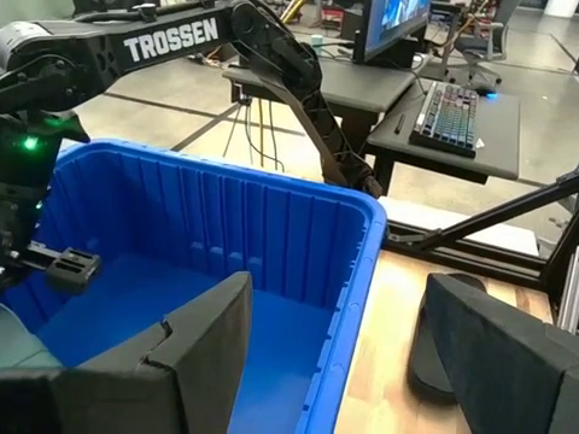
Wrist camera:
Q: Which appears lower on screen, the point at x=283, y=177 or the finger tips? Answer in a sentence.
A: The finger tips are lower in the image.
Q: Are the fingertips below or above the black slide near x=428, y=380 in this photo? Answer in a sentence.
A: In the photo, the fingertips are above the black slide near x=428, y=380.
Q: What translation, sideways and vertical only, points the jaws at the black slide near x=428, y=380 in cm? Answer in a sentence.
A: The offset is 14.0 centimeters to the right and 29.0 centimeters down.
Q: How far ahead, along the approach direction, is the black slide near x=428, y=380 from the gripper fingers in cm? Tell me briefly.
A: 28.4 centimeters from the fingertips.
